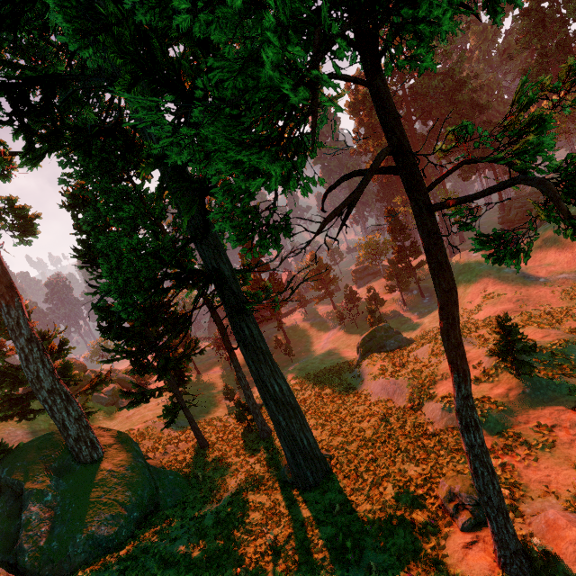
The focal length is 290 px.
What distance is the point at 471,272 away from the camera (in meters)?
37.2

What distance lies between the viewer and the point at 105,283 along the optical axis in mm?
17859

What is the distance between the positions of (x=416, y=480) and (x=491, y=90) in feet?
286

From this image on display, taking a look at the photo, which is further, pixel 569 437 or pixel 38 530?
pixel 38 530

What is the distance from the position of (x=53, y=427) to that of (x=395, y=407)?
134 ft

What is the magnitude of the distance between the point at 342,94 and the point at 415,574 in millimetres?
20162

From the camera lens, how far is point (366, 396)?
22922 mm

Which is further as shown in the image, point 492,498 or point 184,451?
point 184,451

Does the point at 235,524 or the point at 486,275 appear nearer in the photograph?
the point at 235,524

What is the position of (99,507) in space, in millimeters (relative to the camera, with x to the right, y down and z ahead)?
(-10700, 12437, 16344)

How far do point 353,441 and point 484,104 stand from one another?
55.0 metres

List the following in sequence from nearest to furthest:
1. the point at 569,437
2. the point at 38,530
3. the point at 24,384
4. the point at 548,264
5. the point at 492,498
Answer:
the point at 492,498 < the point at 569,437 < the point at 38,530 < the point at 24,384 < the point at 548,264

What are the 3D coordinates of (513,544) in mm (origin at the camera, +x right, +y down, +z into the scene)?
(6045, 6866, 7723)

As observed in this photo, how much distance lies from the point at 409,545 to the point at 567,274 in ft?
109

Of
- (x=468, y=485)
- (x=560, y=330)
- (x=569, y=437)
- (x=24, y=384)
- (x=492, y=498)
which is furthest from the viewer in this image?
(x=24, y=384)

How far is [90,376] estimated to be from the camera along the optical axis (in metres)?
44.4

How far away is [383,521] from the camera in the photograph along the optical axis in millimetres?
11172

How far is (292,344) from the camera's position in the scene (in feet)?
187

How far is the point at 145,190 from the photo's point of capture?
1867 cm

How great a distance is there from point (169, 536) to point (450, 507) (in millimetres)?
14151

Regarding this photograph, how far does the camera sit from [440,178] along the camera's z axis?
605 centimetres

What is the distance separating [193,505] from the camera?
18.2 meters

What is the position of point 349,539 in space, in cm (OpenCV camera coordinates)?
(227, 925, 1059)
